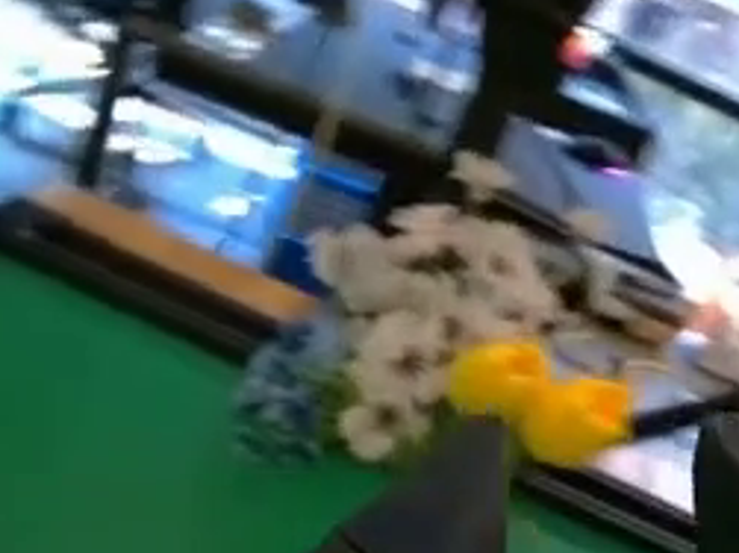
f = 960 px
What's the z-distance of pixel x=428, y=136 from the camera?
1.237 m, roughly.

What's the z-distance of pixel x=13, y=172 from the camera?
3.092 m, roughly.

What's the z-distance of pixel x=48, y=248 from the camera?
0.936 m, roughly.

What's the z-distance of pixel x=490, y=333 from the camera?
0.376 m, roughly.

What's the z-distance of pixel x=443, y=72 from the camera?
1.512 m, roughly.

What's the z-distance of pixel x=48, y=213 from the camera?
0.989 m, roughly.

